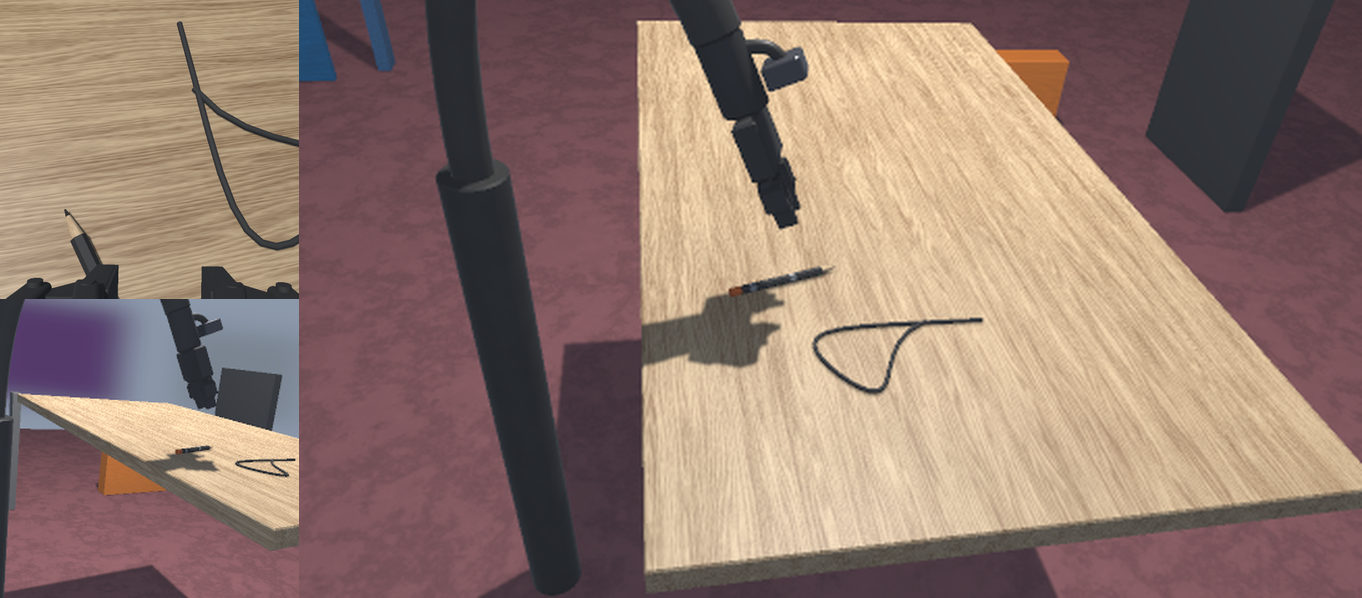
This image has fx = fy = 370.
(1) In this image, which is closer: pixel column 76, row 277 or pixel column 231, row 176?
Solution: pixel column 76, row 277
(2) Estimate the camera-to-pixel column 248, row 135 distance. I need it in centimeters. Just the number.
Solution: 28.4
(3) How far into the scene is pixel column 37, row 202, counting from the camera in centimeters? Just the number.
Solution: 24.4
